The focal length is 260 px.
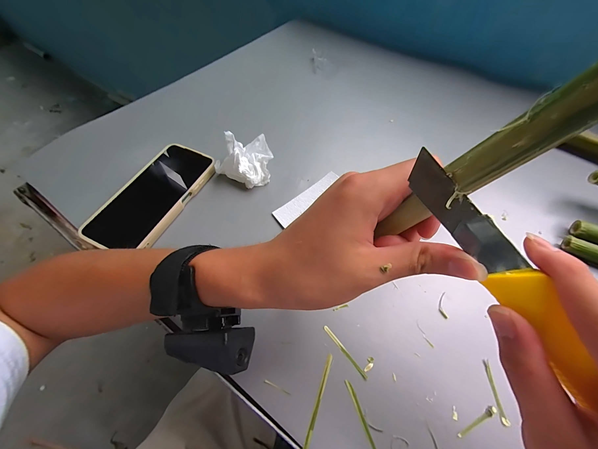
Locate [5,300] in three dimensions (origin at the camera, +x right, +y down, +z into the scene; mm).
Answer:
(-234, 60, 206)

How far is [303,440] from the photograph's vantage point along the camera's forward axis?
0.681 ft

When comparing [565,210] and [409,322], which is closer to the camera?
[409,322]

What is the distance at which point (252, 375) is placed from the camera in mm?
232

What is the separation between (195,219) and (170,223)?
1.11 inches

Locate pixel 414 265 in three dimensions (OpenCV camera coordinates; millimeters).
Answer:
(65, 23, 145)

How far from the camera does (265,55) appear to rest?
1.806 feet

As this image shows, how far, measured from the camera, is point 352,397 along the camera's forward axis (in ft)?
0.748

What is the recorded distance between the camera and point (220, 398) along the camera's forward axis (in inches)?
17.33

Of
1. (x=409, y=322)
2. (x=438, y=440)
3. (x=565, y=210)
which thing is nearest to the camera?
(x=438, y=440)

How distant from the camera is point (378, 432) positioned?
21.6cm

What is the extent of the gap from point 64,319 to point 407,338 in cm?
30.5

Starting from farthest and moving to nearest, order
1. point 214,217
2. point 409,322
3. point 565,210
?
point 565,210, point 214,217, point 409,322

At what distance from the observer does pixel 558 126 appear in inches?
3.95

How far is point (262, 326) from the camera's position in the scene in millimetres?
254

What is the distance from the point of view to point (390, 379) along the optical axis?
237 mm

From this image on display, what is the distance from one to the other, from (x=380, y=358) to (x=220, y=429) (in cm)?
33.3

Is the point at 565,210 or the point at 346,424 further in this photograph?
the point at 565,210

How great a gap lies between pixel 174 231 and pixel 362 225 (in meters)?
0.251

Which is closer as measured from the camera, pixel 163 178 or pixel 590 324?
pixel 590 324

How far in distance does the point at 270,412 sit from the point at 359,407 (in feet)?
0.252

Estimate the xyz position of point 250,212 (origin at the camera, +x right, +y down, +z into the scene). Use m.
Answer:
(-0.066, -0.016, 0.354)

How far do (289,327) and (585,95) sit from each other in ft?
0.817
